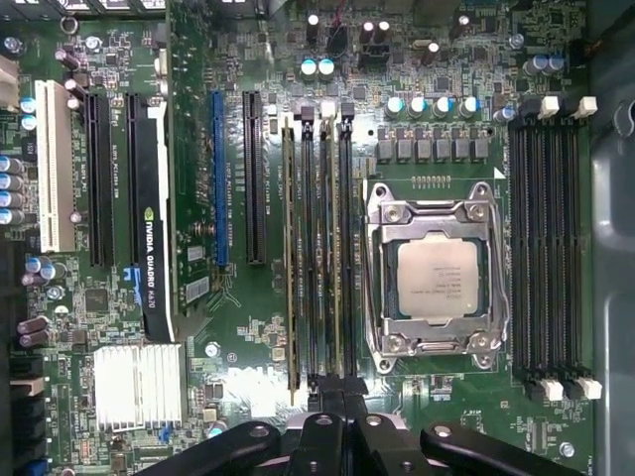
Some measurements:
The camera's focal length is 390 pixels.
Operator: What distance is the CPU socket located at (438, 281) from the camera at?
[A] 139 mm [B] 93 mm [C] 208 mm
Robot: [C]
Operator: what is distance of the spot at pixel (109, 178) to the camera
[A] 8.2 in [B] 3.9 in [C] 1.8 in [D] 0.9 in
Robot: [A]
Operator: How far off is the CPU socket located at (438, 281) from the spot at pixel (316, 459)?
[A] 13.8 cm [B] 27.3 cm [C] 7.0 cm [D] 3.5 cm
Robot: [A]
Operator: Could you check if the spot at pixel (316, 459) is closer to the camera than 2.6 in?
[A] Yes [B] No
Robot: [B]
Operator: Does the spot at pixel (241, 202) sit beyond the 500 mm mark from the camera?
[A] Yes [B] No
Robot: [B]
